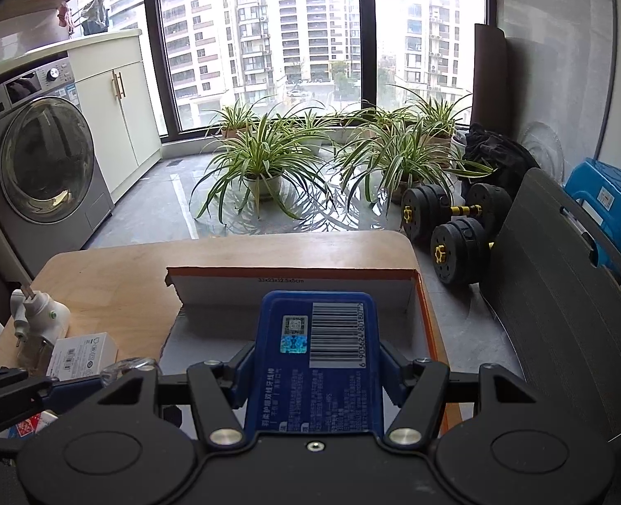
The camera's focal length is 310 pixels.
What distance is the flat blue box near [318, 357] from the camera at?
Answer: 4.6 in
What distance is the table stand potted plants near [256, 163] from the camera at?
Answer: 41.4 in
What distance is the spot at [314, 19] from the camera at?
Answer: 50.4 in
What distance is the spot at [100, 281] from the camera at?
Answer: 13.2 in
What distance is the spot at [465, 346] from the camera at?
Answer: 25.1 in
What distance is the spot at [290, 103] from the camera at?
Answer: 63.0 in
